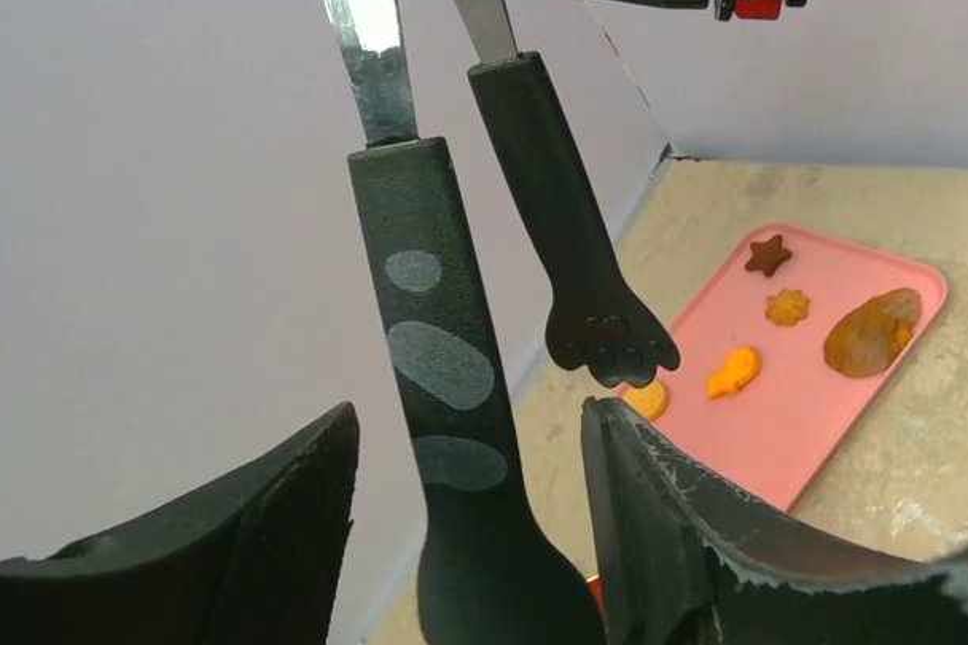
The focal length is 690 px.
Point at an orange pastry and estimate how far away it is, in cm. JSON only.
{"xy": [739, 368], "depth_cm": 65.9}
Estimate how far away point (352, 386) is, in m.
0.71
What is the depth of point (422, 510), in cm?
78.8
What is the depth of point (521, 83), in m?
0.17
